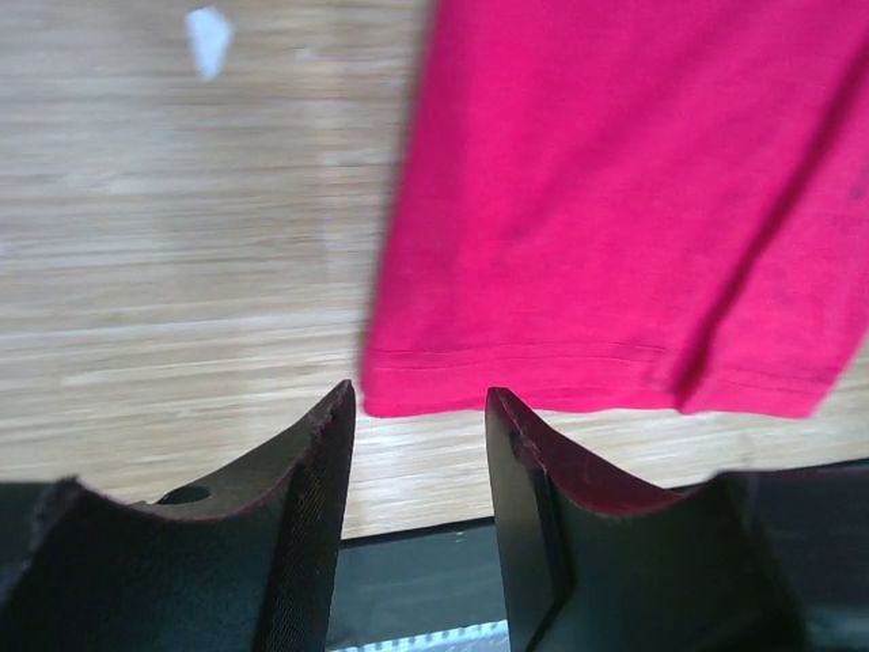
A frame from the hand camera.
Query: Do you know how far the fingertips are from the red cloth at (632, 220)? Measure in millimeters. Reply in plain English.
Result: I'd put it at 97 mm.
